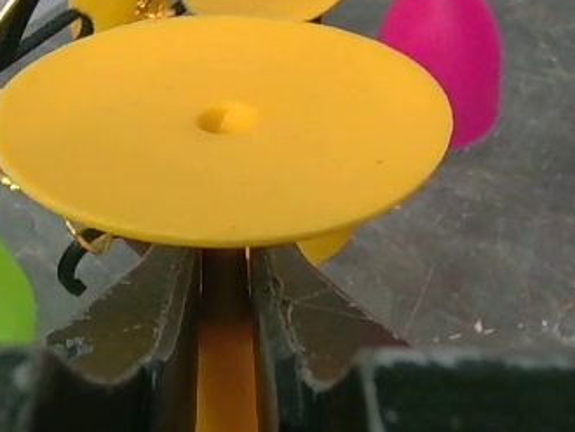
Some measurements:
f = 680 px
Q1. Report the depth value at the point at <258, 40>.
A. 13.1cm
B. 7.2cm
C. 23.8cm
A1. A. 13.1cm

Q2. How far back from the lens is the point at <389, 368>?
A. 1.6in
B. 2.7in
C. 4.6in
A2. A. 1.6in

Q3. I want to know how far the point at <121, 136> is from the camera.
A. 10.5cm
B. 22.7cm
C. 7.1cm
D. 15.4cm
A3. A. 10.5cm

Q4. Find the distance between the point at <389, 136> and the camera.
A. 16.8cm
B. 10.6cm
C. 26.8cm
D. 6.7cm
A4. B. 10.6cm

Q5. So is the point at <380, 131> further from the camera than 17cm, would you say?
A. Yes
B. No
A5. B. No

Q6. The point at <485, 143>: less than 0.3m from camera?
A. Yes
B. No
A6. B. No

